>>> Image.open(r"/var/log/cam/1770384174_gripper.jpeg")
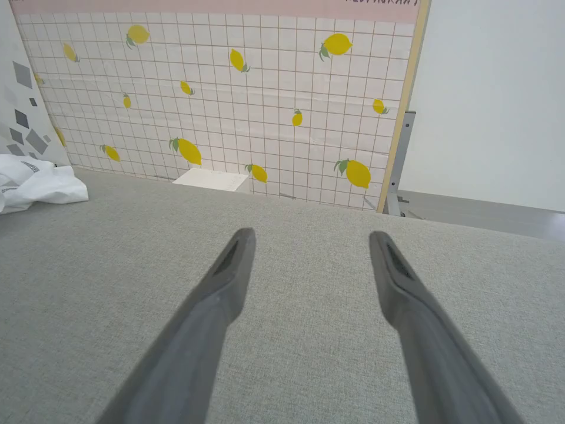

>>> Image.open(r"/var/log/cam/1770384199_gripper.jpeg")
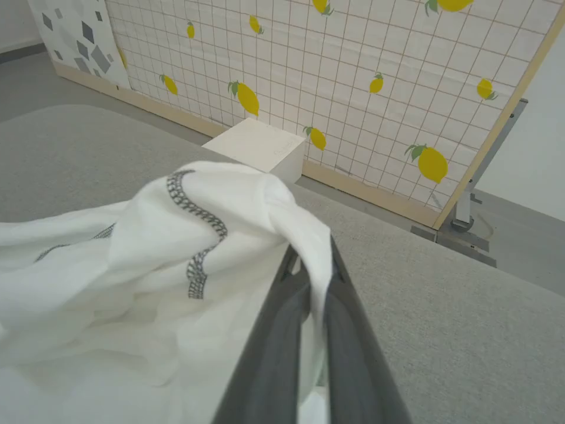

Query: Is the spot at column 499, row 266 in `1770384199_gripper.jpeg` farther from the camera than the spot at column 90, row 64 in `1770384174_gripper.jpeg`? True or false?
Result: False
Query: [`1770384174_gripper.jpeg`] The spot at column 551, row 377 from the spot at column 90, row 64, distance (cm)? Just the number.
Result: 128.8
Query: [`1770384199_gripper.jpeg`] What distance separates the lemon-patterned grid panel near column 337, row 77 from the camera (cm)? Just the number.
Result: 73.7
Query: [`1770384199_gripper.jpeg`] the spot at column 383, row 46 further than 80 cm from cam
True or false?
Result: False
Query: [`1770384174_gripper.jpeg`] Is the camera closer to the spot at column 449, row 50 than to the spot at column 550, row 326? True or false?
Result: False
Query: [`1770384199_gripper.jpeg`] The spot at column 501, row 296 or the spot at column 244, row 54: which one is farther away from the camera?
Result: spot at column 244, row 54
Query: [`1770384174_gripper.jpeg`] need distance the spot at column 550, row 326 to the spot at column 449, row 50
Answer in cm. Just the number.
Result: 83.1
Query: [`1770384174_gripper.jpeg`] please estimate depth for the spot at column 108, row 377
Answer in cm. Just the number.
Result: 21.9
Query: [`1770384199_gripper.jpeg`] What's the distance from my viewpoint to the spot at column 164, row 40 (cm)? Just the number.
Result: 95.4
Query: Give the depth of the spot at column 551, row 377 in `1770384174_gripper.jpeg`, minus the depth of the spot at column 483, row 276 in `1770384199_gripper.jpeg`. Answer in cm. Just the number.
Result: -9.4
